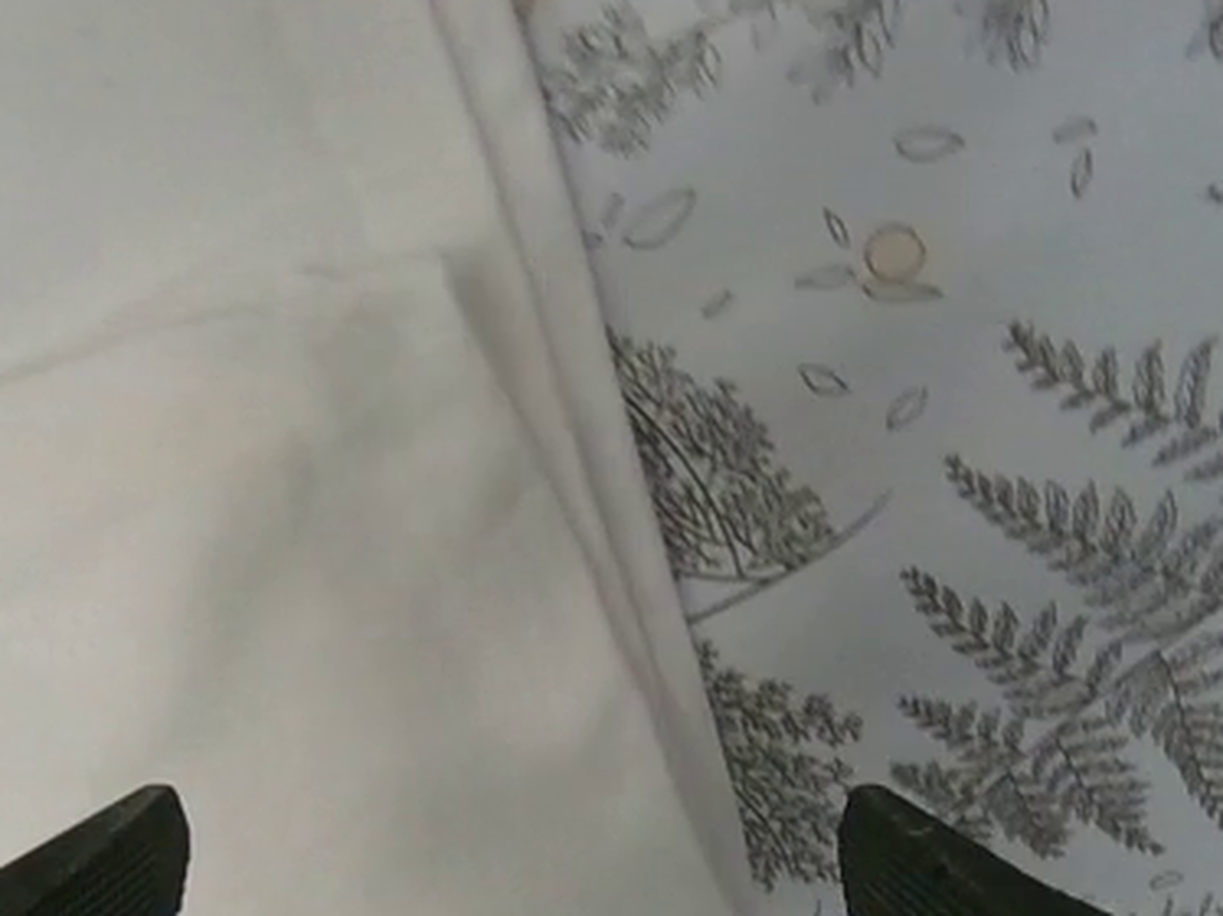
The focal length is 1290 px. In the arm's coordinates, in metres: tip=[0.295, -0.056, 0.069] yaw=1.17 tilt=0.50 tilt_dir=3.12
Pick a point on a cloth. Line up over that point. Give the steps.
Cloth: at (246, 557)
Going straight down, the gripper lands at: (590, 626)
Offset right in the image ≈ -0.057 m
Offset up in the image ≈ 0.007 m
Image right, in the arm's axes = (cos(yaw), sin(yaw)) = (cos(1.17), sin(1.17)) = (0.390, 0.921)
Image up, in the arm's axes = (-sin(yaw), cos(yaw)) = (-0.921, 0.390)
Move = offset right × image right + offset up × image up = -0.057 × (0.390, 0.921) + 0.007 × (-0.921, 0.390) = (-0.029, -0.050) m
Target = tip + move = (0.295, -0.056) + (-0.029, -0.050) = (0.266, -0.106) m
Length of the move = √((-0.029)² + (-0.050)²) = 0.058 m
Already lined up (within 0.02 m)? 0.058 ≥ 0.02, so no
